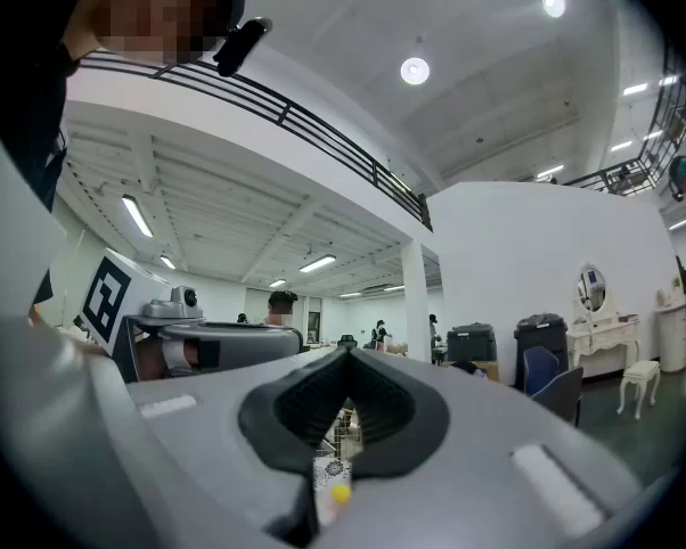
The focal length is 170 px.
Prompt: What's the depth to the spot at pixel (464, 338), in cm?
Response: About 177.3 cm from the camera.

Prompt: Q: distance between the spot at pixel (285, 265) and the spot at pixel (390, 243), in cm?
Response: 281.7 cm or so.

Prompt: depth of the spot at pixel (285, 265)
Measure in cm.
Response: I'd say 449.4 cm.

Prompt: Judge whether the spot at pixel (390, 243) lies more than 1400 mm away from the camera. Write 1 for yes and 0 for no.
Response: 1

